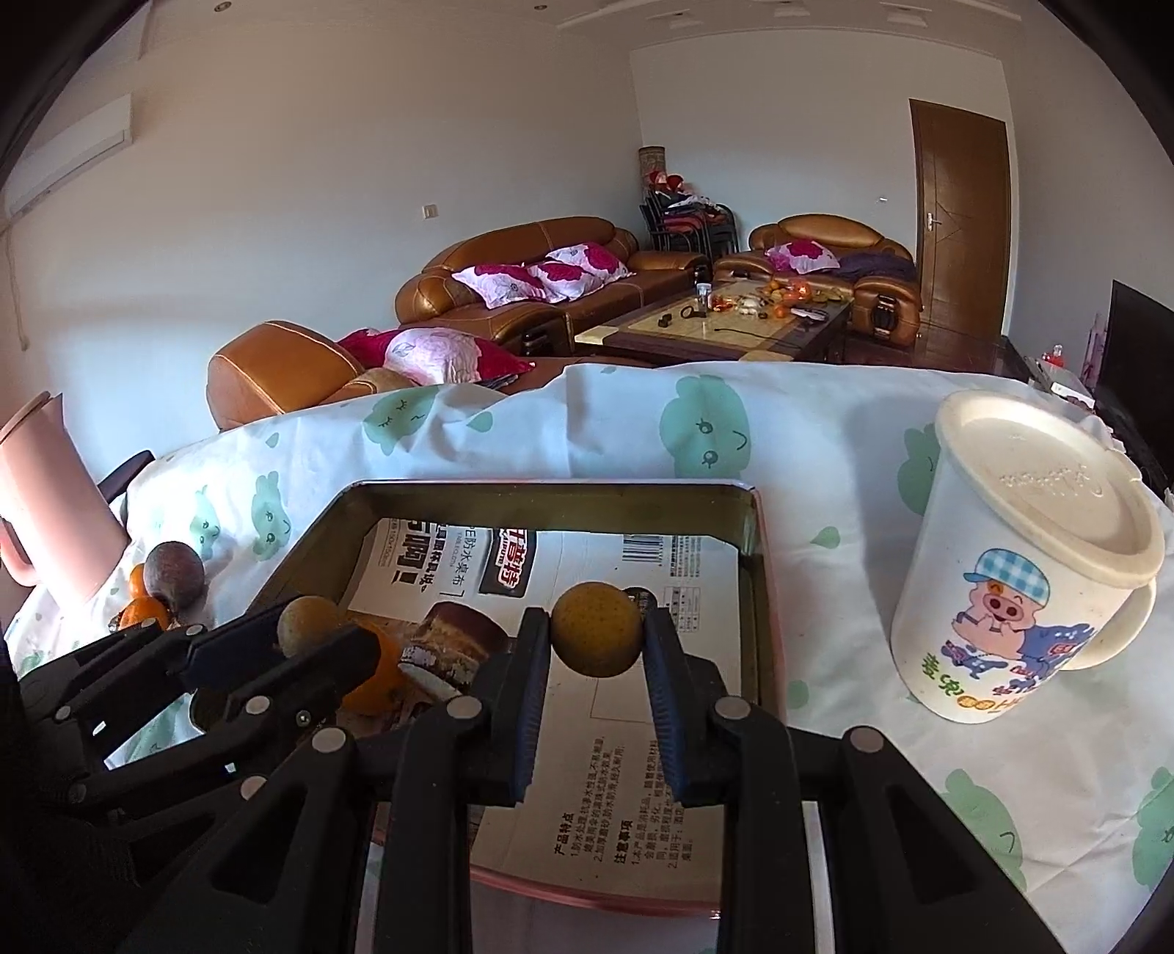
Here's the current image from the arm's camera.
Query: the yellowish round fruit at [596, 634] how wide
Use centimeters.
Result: Somewhere near 2.4 cm.
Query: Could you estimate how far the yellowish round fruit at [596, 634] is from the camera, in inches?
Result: About 4.4 in from the camera.
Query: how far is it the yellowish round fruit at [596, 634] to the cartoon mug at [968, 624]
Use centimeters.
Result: Around 11.3 cm, point to point.
